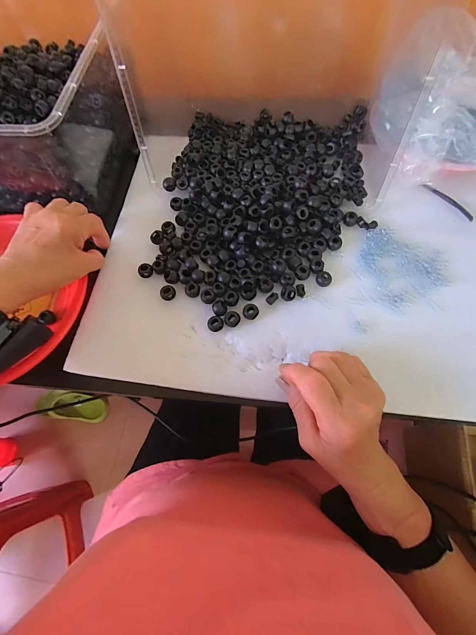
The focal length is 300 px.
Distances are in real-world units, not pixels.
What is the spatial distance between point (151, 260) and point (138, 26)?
0.332 metres

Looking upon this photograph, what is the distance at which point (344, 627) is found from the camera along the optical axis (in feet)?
0.632

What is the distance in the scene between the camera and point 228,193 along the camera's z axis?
0.389m

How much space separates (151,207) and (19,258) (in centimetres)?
17.4

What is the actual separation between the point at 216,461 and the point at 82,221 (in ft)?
1.149

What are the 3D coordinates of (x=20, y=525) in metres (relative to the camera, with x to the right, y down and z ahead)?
(-0.473, 0.452, 0.655)

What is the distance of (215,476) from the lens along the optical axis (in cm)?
37.3

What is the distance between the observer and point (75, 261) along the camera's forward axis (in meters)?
0.322

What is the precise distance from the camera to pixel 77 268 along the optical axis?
329 millimetres

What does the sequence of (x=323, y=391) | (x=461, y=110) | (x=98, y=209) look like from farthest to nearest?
(x=98, y=209)
(x=461, y=110)
(x=323, y=391)

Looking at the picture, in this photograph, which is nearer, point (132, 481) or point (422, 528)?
point (422, 528)

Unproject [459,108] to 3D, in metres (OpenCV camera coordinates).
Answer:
(0.231, -0.218, 0.314)

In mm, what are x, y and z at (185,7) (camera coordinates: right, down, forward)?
(-67, -394, 383)

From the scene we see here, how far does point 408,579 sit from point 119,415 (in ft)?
3.128

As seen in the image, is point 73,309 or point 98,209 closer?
point 73,309

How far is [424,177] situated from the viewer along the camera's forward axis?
1.175 ft

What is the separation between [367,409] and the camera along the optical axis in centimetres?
24.5

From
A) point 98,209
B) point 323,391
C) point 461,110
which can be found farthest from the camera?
point 98,209

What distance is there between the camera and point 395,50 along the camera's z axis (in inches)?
13.52

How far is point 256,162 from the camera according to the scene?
41.3 centimetres

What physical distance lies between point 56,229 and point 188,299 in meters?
0.151

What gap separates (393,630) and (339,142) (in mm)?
504

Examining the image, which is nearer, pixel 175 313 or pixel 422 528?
pixel 422 528
